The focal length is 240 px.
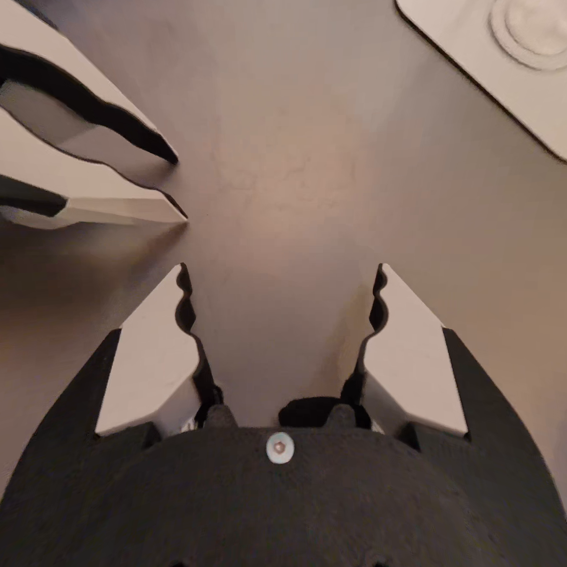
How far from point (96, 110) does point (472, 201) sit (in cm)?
24.5

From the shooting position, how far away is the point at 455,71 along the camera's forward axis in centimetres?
20.4

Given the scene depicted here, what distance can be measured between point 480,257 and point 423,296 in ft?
0.18

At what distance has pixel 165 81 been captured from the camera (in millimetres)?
172

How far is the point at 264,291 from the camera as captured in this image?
152 millimetres

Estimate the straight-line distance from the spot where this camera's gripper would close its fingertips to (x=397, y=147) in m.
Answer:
0.13

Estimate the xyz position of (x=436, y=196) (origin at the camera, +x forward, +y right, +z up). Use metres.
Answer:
(0.179, 0.116, 0.065)

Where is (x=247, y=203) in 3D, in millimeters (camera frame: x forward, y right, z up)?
(162, -25, 55)

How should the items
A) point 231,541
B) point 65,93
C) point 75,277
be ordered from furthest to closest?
point 75,277 → point 65,93 → point 231,541

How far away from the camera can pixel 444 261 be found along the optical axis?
0.17 meters

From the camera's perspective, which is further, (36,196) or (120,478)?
(36,196)

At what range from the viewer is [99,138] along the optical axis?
0.16m

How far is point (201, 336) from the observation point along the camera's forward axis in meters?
0.14

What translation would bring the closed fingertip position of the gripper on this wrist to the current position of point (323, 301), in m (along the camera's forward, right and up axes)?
(0.002, 0.027, -0.026)

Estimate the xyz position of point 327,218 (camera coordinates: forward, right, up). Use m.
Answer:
(0.166, 0.031, 0.046)

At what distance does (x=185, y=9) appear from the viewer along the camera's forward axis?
7.28 inches

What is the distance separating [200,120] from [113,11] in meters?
0.11

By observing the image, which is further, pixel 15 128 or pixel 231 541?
pixel 15 128

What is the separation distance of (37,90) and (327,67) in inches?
7.42

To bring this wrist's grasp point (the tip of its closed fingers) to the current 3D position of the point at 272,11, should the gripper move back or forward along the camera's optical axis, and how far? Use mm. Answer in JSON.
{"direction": "forward", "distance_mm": 41}

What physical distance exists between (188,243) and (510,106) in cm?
28.2

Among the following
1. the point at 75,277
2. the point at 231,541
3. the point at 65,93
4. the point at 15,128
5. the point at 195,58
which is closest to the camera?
the point at 231,541

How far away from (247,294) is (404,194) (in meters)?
0.14

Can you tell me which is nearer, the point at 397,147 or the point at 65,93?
the point at 65,93

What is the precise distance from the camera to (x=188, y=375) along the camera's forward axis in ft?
0.22

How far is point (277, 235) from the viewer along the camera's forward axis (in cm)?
16.0

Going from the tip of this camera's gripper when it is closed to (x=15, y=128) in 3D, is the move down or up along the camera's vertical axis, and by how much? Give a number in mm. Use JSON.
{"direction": "up", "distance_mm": 39}
